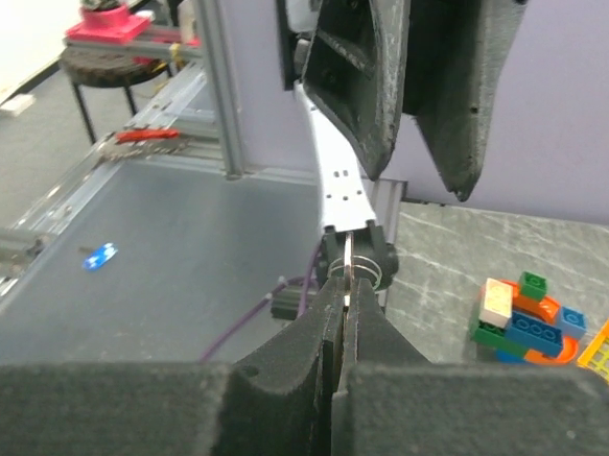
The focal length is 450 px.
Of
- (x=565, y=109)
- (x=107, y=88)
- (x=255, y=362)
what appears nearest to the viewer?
(x=255, y=362)

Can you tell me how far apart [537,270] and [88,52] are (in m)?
1.24

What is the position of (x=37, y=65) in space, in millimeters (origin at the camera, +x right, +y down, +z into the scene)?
(-1579, -974, 2936)

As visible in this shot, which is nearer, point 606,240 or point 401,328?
point 401,328

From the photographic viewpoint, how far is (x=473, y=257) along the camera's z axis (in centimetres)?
66.1

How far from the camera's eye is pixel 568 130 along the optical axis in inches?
25.50

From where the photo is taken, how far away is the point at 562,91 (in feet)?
2.01

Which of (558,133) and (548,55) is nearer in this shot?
(548,55)

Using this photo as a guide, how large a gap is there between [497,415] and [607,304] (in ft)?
2.28

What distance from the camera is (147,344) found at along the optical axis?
57.9cm

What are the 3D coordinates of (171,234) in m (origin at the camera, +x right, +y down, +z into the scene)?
(-0.199, 0.010, 0.725)

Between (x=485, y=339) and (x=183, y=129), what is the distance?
711mm

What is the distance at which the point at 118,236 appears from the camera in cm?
72.9

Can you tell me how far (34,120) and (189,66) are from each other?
1.81 m

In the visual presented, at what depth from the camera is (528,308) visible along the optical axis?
0.56m

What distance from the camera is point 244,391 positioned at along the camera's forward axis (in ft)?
0.13

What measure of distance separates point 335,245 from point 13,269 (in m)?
0.48

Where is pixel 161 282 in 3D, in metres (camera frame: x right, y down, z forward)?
(-0.193, 0.075, 0.653)

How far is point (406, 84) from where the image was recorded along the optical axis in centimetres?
19.6

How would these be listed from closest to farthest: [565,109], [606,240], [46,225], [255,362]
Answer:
[255,362] < [565,109] < [606,240] < [46,225]

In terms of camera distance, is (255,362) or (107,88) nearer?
(255,362)

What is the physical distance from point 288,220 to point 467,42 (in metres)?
0.58

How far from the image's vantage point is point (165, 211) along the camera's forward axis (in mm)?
765
